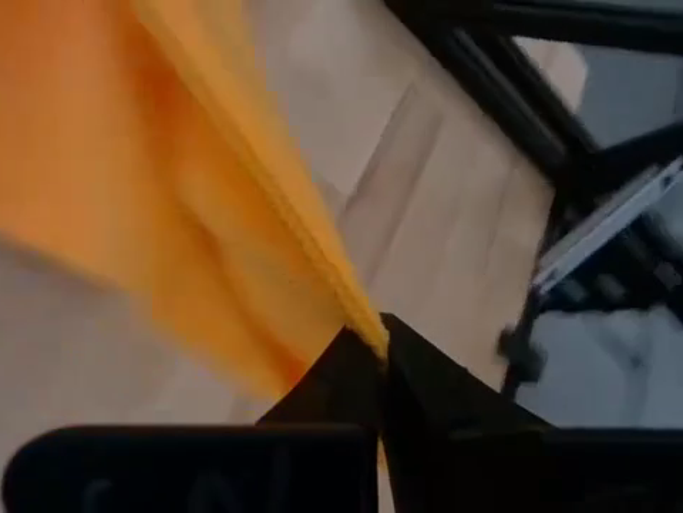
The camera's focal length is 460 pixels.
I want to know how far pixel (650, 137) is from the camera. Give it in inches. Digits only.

15.4

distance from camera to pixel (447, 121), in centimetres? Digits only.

40.1

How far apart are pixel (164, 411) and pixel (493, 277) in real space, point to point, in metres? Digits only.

0.284

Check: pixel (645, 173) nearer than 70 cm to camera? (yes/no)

yes

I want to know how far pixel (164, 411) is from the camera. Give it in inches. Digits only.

9.3

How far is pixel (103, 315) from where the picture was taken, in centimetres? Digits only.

22.8

